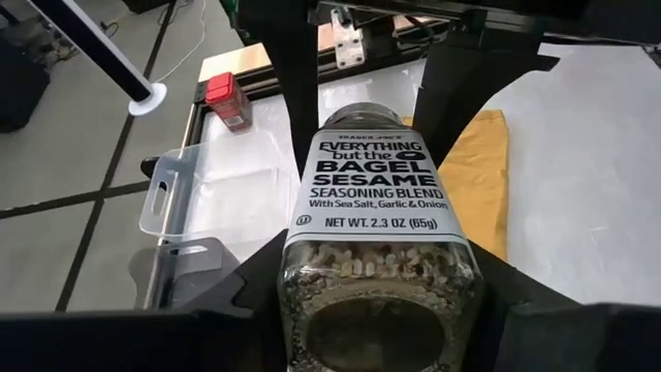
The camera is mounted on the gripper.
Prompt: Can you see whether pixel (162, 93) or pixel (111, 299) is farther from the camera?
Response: pixel (162, 93)

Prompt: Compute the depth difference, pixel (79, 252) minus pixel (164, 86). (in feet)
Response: -2

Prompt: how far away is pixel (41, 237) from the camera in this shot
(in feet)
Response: 6

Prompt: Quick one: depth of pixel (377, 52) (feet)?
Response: 2

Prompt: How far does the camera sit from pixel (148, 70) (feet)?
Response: 8

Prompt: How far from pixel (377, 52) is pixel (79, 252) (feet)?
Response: 6

